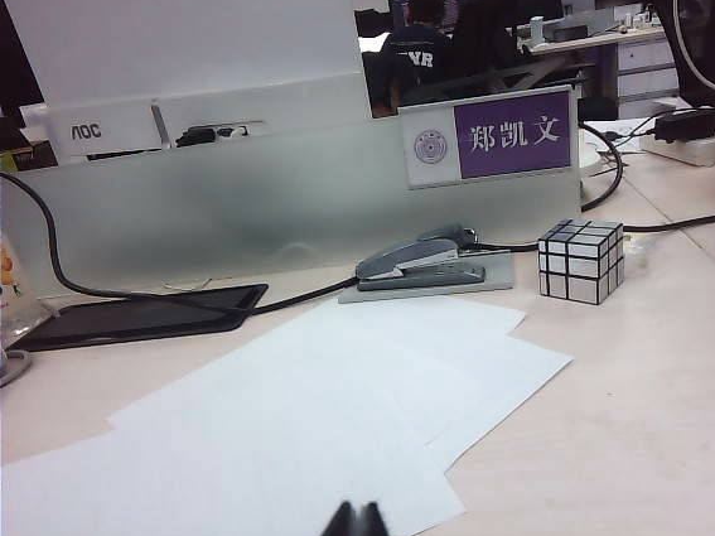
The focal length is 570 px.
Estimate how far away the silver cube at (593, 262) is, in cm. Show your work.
Physical span ≈ 7.7 cm
Endpoints: (539, 260), (624, 264)
Span in pixels = √((624 - 539)² + (264 - 260)²) = 85 px
Depth = focal length · physical span / span in pixels = 570 · 7.7 / 85 = 51.6 cm
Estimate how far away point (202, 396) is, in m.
0.47
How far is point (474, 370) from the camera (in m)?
0.45
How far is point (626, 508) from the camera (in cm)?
30.4
